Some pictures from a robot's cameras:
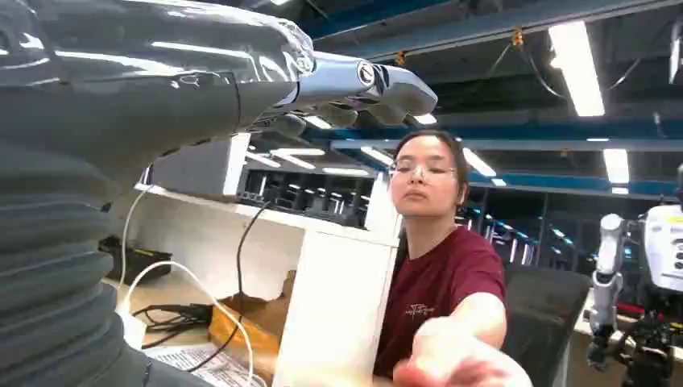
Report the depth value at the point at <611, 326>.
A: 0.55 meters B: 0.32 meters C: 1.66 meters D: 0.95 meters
C

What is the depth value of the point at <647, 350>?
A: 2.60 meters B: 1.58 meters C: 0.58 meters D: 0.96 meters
B

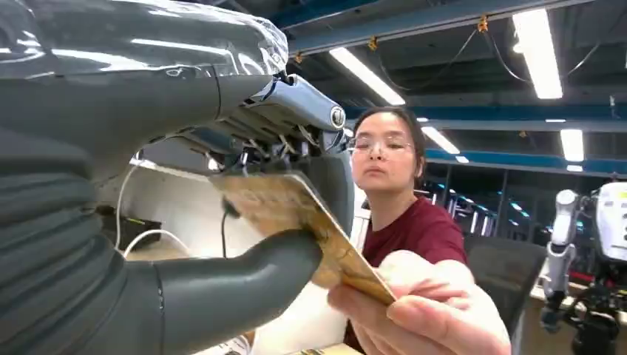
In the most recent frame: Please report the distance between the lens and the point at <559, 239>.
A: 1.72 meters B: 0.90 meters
A

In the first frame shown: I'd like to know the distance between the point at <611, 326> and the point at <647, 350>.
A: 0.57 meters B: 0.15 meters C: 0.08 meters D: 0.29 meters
B

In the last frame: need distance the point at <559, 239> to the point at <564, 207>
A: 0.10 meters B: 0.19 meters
B

